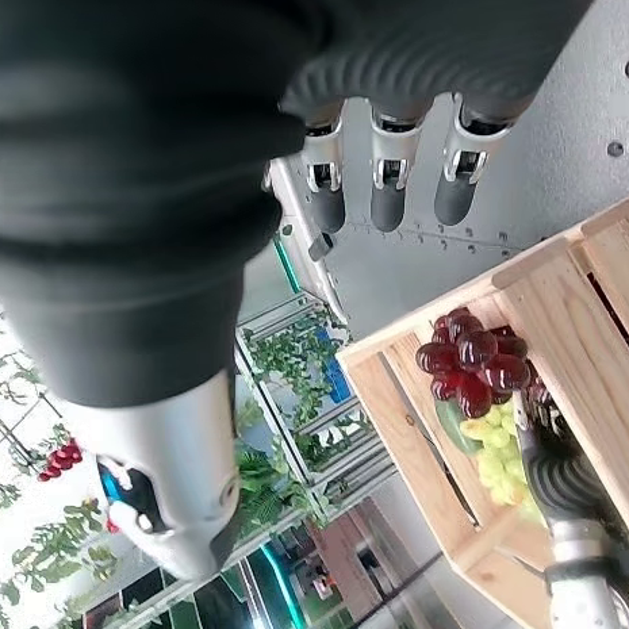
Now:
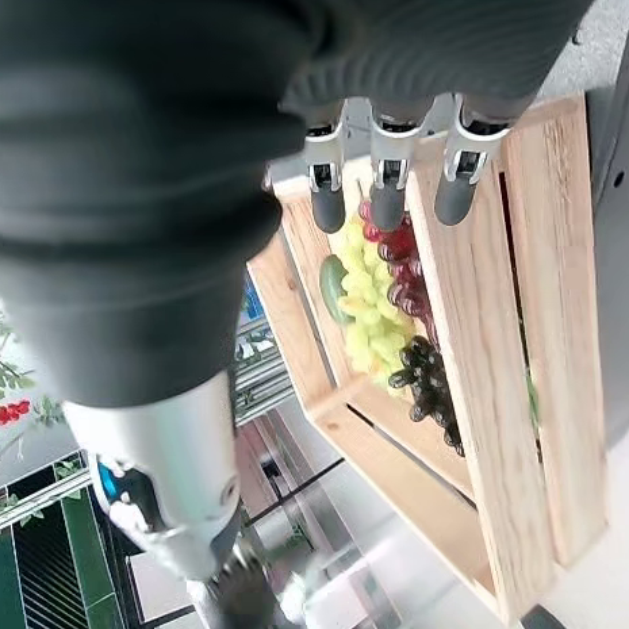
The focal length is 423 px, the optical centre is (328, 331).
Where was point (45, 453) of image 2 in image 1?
hidden
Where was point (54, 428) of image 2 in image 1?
hidden
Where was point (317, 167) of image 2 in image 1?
on the gripper
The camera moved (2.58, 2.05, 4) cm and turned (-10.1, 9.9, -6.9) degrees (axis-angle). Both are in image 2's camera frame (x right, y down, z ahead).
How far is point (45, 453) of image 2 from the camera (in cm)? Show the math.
Match in image 1: hidden, so can't triangulate
Estimated depth ≈ 120.6 cm
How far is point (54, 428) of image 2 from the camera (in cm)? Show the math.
Match in image 1: hidden, so can't triangulate
Estimated depth ≈ 117.4 cm
